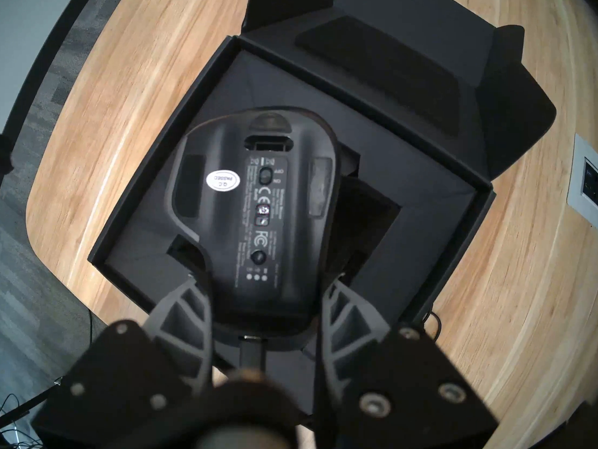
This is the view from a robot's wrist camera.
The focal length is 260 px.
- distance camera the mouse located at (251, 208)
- Approximately 11.1 cm.
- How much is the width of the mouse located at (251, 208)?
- Approximately 6.8 cm.
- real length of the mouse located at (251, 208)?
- Approximately 9.7 cm.
